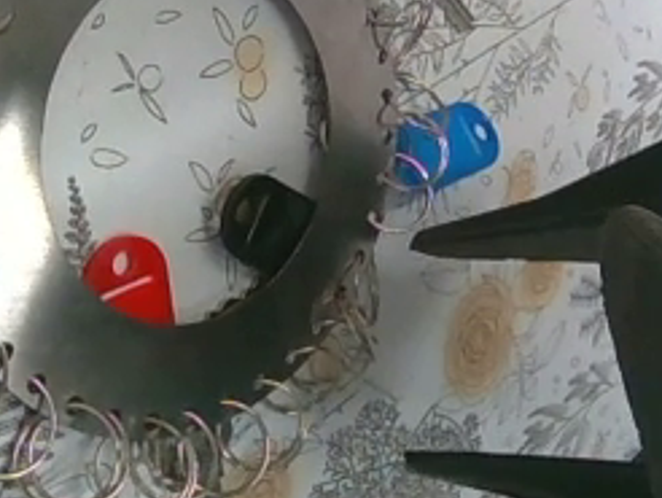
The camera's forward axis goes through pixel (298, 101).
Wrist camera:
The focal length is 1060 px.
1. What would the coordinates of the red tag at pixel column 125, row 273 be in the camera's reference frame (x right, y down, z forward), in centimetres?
(-3.9, 3.9, 24.0)
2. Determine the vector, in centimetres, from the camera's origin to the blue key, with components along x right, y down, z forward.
(5.2, 1.3, 31.8)
